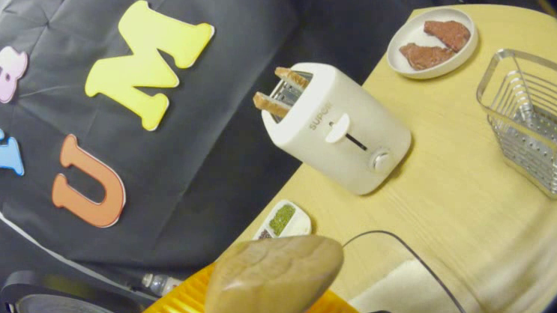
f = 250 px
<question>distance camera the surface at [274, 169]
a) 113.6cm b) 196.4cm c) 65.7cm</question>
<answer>c</answer>
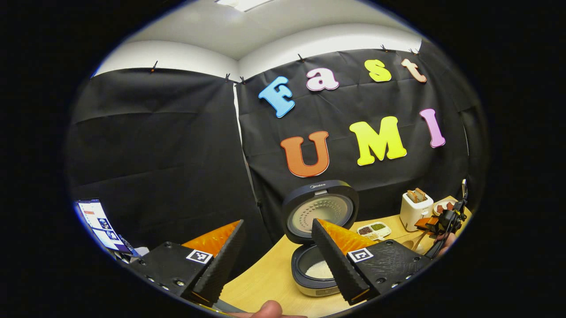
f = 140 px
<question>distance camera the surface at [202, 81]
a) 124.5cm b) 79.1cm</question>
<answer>b</answer>
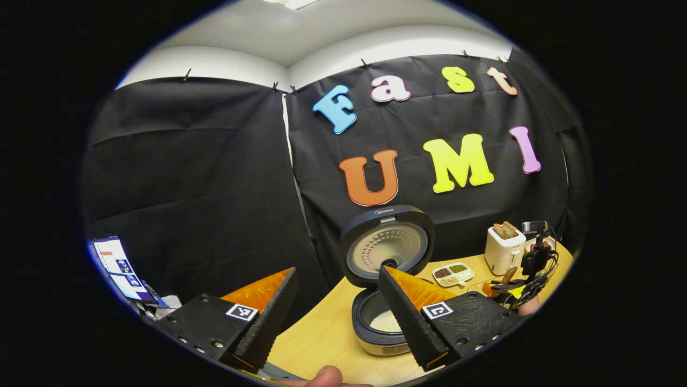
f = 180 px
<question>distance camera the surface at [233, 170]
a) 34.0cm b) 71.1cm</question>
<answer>b</answer>
